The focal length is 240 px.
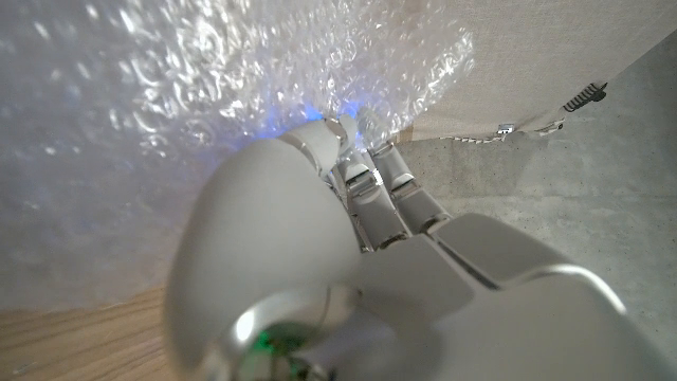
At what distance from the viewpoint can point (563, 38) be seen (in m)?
0.515

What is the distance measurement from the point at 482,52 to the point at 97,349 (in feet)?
2.468

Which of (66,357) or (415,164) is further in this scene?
(415,164)

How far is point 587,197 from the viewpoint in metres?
0.825

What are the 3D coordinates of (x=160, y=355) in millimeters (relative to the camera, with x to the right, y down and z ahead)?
(-136, 114, 185)

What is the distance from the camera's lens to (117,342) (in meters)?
0.154

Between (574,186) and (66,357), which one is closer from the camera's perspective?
(66,357)

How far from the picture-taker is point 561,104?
728mm

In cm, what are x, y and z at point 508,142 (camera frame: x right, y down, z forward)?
(67.3, -19.3, 90.6)

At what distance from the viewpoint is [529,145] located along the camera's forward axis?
892 mm

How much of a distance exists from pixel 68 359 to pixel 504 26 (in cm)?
74.1

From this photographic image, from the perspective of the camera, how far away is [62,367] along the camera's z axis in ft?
0.416

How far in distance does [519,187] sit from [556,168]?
0.145 m

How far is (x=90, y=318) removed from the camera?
0.457 ft

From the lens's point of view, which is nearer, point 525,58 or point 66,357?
point 66,357

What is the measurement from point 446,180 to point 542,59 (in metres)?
0.427

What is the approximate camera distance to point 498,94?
27.25 inches

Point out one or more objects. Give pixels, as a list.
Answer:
- wrap (159,86)
